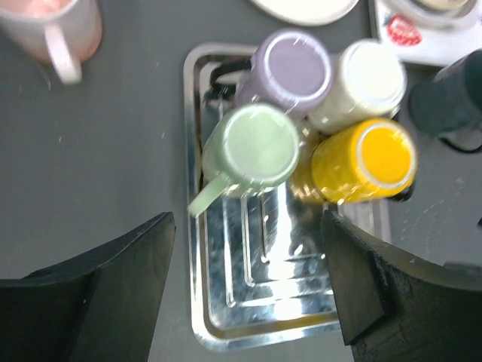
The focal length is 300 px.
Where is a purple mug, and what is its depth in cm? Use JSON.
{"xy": [290, 75], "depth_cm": 28.3}
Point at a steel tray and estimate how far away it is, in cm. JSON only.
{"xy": [261, 292], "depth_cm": 34.3}
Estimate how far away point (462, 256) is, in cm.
42.3
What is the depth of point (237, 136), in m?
0.26
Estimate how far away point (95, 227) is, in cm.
30.6
